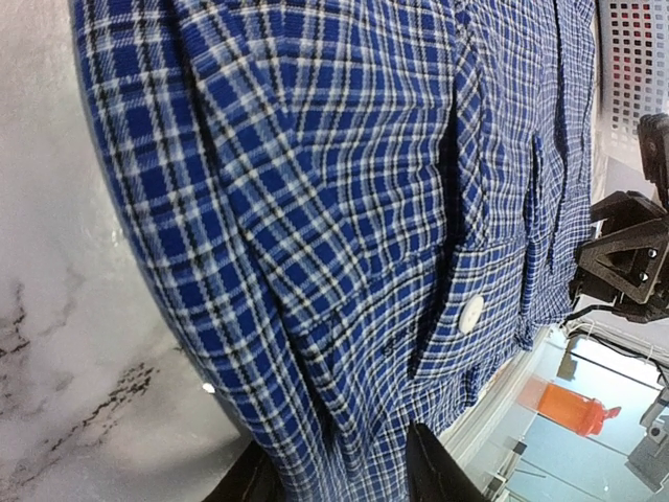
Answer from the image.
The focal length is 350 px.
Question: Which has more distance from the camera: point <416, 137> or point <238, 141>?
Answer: point <416, 137>

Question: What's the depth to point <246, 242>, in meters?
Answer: about 0.07 m

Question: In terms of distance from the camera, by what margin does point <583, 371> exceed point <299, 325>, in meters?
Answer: about 2.15 m

